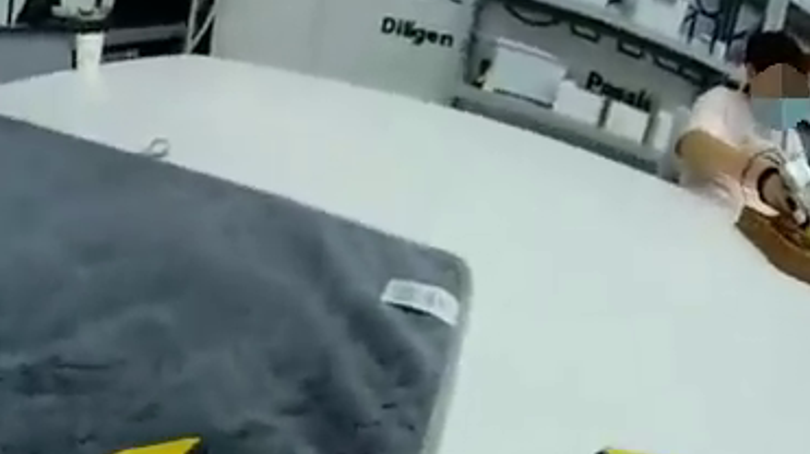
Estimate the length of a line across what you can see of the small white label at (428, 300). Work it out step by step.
True size ≈ 5.2 cm
Edges: (386, 286), (458, 311)
Size in pixels = √((458 - 386)² + (311 - 286)²) = 76 px
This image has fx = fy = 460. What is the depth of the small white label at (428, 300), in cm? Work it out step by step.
Depth = focal length · true size / size in pixels = 460 · 5.2 / 76 = 31.5 cm
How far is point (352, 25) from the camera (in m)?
2.704
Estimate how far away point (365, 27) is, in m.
2.694
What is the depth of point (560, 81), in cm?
222.0
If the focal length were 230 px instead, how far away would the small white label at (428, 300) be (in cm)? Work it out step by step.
Depth = focal length · true size / size in pixels = 230 · 5.2 / 76 = 15.7 cm
